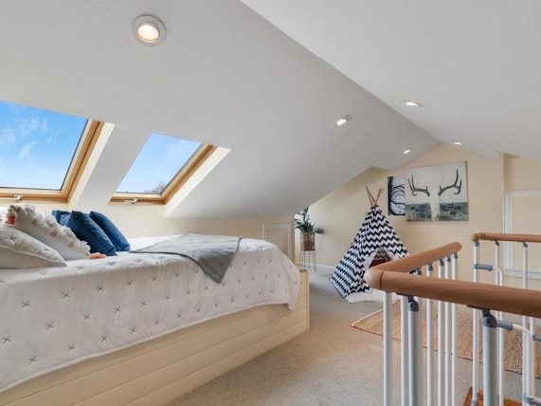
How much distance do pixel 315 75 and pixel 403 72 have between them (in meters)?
0.82

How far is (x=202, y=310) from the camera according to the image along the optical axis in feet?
6.54

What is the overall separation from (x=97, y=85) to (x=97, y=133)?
76cm

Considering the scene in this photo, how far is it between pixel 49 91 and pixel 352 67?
1748 millimetres

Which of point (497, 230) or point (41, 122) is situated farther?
point (497, 230)

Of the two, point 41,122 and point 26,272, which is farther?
point 41,122

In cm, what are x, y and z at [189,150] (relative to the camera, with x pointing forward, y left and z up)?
(314, 84, 54)

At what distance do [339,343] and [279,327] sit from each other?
0.54m

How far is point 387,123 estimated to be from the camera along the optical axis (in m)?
3.36

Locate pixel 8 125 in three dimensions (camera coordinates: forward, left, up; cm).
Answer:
(214, 184, 54)

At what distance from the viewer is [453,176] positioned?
4.15 meters

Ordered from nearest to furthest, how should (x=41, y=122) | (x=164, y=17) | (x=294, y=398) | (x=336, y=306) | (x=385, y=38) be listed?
(x=385, y=38)
(x=164, y=17)
(x=294, y=398)
(x=41, y=122)
(x=336, y=306)

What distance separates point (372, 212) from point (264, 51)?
9.82 ft

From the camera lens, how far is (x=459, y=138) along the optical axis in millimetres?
3121

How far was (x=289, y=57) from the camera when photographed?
6.63ft

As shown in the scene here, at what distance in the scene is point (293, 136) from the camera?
2.96 meters

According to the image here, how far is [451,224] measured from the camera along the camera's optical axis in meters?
4.21

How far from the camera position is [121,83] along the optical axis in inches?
72.7

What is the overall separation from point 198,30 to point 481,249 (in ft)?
13.8

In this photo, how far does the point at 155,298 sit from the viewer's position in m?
1.78

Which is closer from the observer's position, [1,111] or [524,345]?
[524,345]

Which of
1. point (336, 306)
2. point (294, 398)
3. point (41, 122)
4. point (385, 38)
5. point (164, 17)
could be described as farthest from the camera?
point (336, 306)

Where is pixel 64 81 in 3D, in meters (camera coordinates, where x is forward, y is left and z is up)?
(1.72, 1.15, 0.68)
